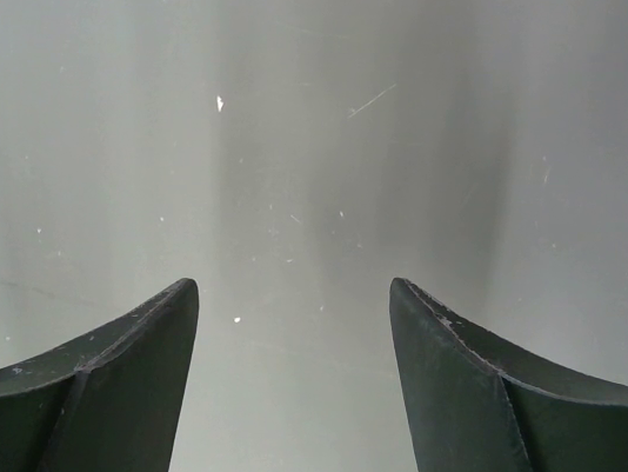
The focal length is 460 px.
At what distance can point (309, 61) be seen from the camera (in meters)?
0.193

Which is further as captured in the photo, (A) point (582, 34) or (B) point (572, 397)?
(A) point (582, 34)

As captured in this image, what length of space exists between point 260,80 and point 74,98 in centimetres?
11.8

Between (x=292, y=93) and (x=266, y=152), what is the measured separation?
0.029 metres

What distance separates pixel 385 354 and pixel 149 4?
0.199 m

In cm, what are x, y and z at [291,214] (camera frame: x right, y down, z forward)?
(-1.0, -1.0, 21.0)

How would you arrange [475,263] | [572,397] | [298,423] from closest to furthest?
[572,397] → [475,263] → [298,423]

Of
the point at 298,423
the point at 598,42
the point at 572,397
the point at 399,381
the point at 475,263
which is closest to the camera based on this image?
the point at 572,397

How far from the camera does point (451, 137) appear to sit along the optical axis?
176mm

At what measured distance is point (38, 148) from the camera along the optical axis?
0.268 metres

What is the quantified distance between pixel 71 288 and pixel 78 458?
23.9cm

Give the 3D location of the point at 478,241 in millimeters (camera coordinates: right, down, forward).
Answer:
(64, 2, 180)

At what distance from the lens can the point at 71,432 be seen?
67 mm

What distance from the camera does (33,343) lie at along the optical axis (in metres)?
0.305

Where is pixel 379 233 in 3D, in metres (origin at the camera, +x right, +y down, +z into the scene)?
(0.027, -0.001, 0.195)

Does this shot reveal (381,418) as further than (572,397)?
Yes

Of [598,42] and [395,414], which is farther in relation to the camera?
[395,414]

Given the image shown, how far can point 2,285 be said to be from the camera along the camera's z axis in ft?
1.006

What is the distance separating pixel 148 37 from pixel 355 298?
161mm

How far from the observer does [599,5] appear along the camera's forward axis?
15.0 cm

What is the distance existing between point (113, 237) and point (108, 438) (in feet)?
0.643

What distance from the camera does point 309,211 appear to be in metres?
0.206

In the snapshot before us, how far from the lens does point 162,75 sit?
22.3 centimetres
